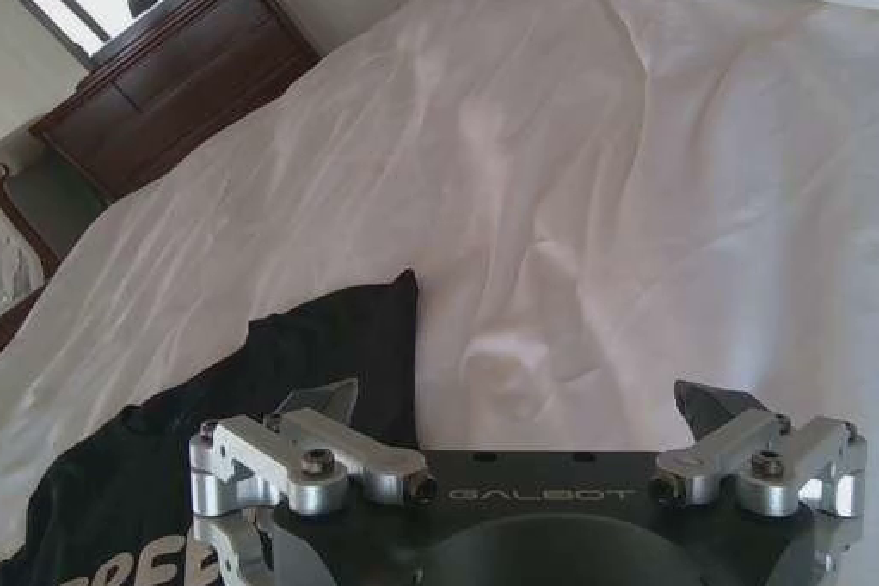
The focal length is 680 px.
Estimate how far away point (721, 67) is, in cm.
53.1
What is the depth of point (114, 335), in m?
0.889
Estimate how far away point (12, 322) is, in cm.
162.5
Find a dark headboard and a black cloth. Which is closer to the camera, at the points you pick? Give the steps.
Dark headboard: pixel (227, 52), depth ≈ 285.2 cm
Black cloth: pixel (105, 569), depth ≈ 47.9 cm
Depths: 47.9 < 285.2
Closer to the camera: black cloth
